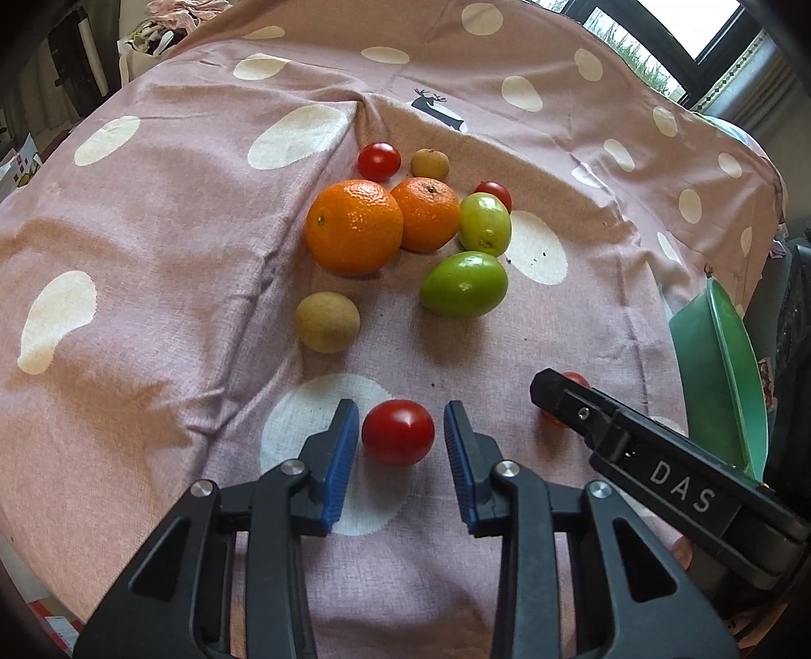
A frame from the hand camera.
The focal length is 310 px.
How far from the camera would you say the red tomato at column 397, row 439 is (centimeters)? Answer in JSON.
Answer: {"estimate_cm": 10.2}
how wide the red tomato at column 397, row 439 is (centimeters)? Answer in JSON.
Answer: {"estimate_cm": 2.7}
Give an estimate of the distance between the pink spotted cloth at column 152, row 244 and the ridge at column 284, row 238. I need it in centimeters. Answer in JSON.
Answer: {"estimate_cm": 8.3}
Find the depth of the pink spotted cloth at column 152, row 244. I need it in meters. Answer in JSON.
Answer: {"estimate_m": 0.118}
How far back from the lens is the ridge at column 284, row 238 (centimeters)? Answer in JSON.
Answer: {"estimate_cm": 12.0}
